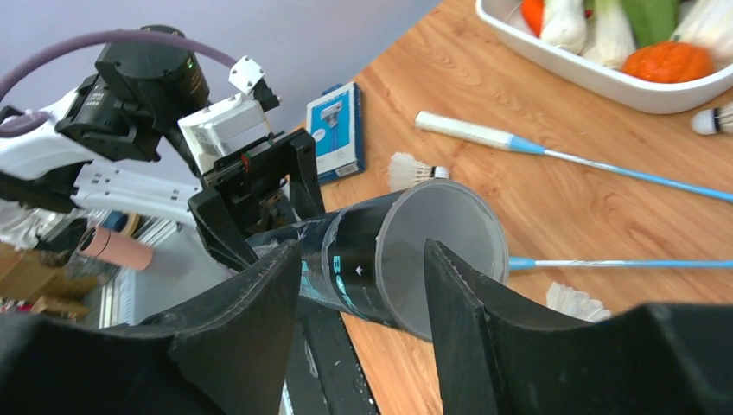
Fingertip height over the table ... 341 millimetres
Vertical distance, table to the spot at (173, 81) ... 361 millimetres
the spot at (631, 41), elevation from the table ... 40 millimetres
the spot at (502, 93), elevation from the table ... 0 millimetres
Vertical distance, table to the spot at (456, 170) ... 0 millimetres
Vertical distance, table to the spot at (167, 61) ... 371 millimetres
